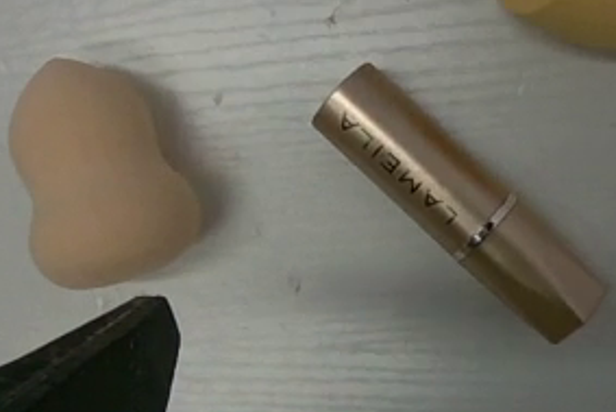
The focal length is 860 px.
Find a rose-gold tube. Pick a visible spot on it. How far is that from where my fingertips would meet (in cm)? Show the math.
Where the fingertips would meet: at (419, 317), depth ~ 14.9 cm
Rose-gold tube: at (460, 203), depth ~ 19.7 cm
Ahead = object depth - fingertip depth = 19.7 - 14.9 = 4.8 cm
Right of the fingertips ~ 0.9 cm
Down from the fingertips ~ -1.9 cm
Straight-line distance = sqrt(ahead**2 + right**2 + down**2) = sqrt(4.8**2 + 0.9**2 + (-1.9)**2) = 5.2 cm
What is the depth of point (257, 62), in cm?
21.7
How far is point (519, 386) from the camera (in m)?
0.218
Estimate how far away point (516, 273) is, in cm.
19.7
